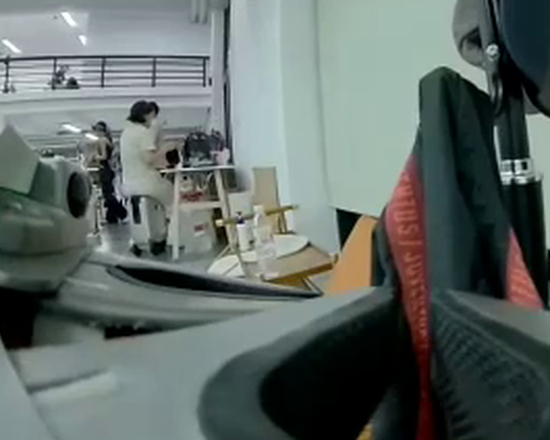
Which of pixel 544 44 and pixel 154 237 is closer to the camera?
pixel 544 44

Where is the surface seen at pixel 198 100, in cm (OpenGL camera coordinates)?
(-115.2, 159.9, -445.7)

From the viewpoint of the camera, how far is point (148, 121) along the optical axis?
301.1cm

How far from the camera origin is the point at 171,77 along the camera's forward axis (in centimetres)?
435.6

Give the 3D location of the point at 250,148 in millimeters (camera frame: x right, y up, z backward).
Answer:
(-237, 620, -2871)

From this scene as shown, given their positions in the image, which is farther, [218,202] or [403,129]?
[218,202]

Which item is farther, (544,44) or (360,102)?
(360,102)

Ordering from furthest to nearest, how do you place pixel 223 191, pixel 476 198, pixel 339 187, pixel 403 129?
pixel 223 191 > pixel 339 187 > pixel 403 129 > pixel 476 198

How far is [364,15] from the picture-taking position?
1.111 m

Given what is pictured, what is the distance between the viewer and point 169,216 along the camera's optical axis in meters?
3.402

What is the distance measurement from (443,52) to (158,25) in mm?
4644

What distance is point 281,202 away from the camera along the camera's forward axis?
6.614 feet

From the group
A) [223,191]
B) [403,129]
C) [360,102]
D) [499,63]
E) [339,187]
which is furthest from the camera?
[223,191]

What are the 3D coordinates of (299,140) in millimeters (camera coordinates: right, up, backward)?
(122, 433, -1728)

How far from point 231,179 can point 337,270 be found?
9.135 feet

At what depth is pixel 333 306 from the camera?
10.4cm

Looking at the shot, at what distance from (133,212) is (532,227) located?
359.0cm

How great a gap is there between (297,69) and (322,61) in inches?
5.87

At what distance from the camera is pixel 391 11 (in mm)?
923

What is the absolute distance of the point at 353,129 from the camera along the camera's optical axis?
4.449 ft

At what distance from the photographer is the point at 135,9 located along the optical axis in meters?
4.062

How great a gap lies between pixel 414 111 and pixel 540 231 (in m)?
0.809

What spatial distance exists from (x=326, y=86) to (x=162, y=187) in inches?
84.70
